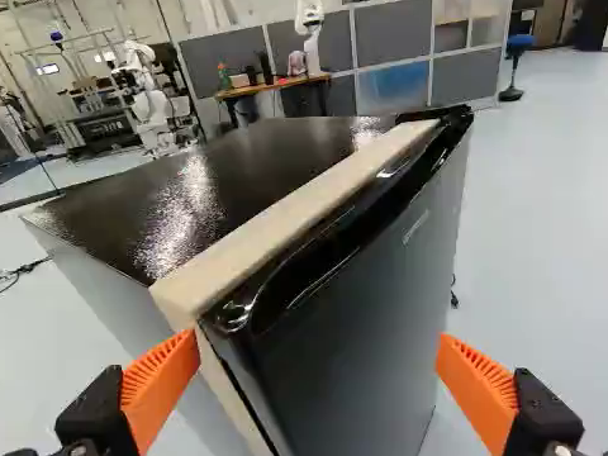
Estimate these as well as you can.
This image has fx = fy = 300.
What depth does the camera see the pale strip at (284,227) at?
23.3 cm
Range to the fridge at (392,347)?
35.3 cm
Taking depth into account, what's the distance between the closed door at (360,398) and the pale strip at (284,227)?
21.2 cm
